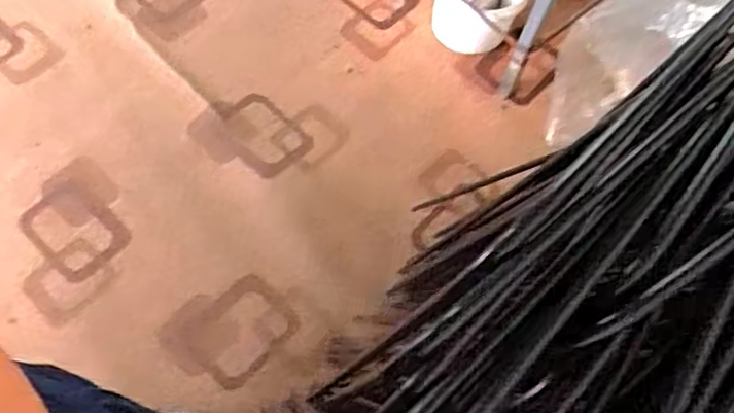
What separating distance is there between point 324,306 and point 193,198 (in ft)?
1.003

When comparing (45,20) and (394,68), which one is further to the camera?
(45,20)

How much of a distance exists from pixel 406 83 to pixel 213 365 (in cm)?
61.8

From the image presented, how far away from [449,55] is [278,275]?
1.740 feet

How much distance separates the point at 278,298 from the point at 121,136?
17.29 inches

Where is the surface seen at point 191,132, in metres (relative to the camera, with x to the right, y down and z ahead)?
(-0.325, -0.138, 1.245)

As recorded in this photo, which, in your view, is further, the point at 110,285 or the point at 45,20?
the point at 45,20

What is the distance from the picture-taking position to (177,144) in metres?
1.235

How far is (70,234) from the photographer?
1206mm

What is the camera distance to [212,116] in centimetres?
125.5

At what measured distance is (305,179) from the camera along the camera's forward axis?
1222 mm

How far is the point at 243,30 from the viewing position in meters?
1.342

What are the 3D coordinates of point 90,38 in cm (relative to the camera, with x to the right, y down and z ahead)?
(-57.3, -34.8, 138.3)

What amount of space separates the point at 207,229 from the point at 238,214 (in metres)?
0.059

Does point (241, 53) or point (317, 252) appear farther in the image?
point (241, 53)

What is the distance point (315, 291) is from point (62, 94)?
0.662 m

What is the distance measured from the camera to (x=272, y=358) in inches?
44.49

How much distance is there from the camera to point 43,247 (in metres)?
1.198

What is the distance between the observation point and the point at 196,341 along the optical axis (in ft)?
3.740

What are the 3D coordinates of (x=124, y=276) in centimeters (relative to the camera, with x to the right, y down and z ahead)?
(-42.6, 12.2, 118.5)

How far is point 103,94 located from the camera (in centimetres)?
132.8
